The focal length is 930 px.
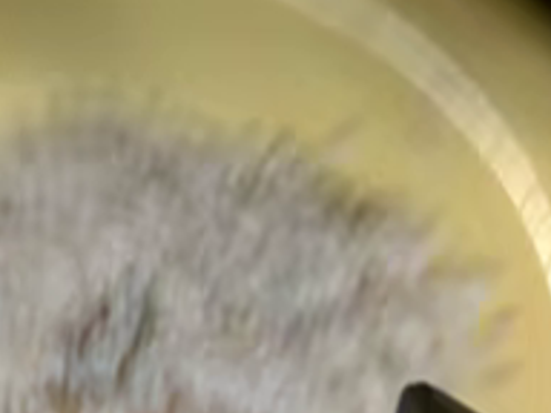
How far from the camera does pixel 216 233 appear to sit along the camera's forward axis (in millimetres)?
148

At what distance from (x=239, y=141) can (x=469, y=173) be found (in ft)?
0.11

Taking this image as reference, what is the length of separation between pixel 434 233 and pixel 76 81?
58mm

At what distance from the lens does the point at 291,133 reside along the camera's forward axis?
144mm

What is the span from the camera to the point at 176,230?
0.484ft

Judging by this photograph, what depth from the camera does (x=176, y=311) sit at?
0.501 ft

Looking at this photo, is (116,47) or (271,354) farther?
(271,354)

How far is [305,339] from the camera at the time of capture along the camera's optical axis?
0.16m

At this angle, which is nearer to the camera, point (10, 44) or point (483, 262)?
point (10, 44)

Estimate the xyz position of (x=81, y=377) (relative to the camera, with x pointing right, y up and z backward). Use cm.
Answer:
(-3.2, -2.9, -15.6)

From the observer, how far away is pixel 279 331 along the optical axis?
0.511 feet

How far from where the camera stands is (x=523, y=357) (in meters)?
0.16

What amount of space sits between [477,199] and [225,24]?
0.150ft

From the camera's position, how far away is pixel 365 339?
0.517 ft

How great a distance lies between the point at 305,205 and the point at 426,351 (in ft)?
0.10

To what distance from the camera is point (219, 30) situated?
0.14m

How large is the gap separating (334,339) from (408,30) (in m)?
0.05

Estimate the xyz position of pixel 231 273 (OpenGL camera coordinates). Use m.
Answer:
(-0.007, -0.010, -0.151)

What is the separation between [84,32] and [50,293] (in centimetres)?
4.4

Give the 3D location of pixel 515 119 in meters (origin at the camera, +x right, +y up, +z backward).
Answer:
(0.032, 0.013, -0.143)

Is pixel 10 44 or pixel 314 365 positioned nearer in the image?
pixel 10 44
